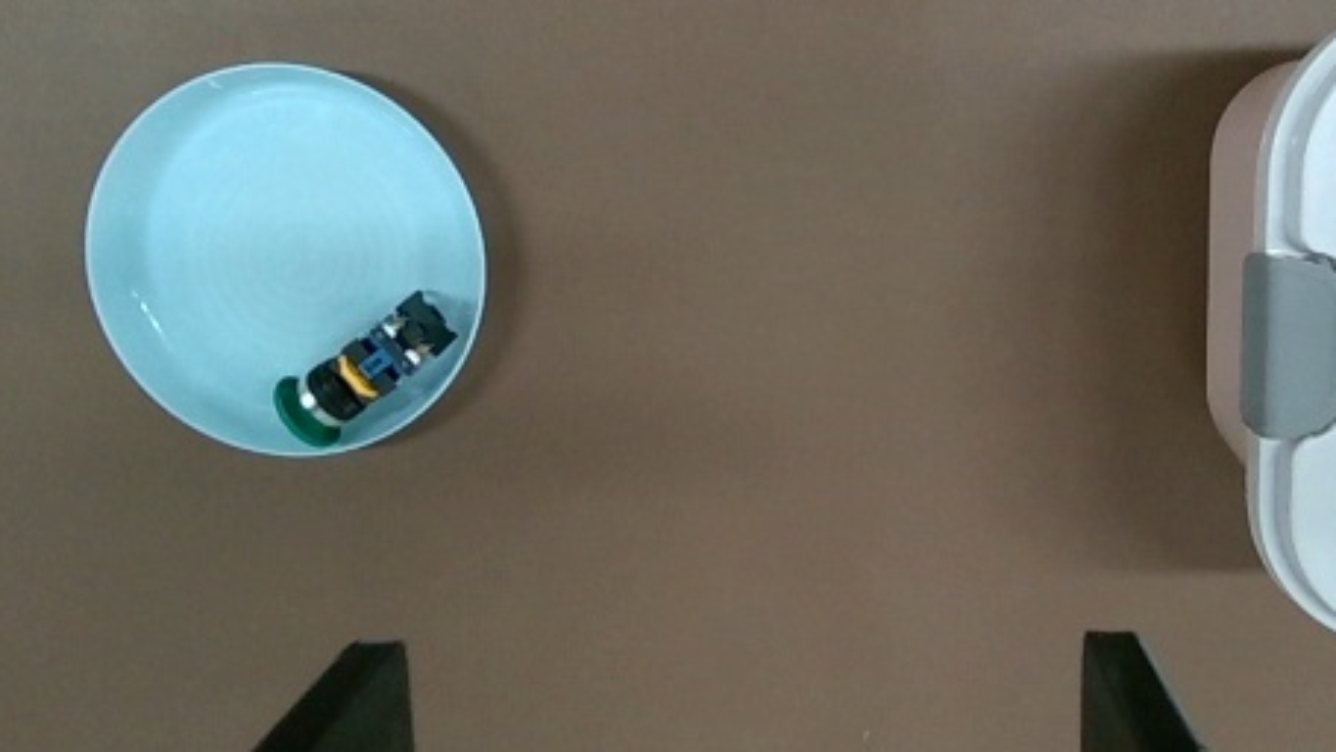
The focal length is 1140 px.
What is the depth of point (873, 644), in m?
0.57
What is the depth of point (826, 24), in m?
0.53
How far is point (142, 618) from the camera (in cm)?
56.5
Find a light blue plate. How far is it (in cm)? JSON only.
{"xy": [277, 201], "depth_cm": 53.3}
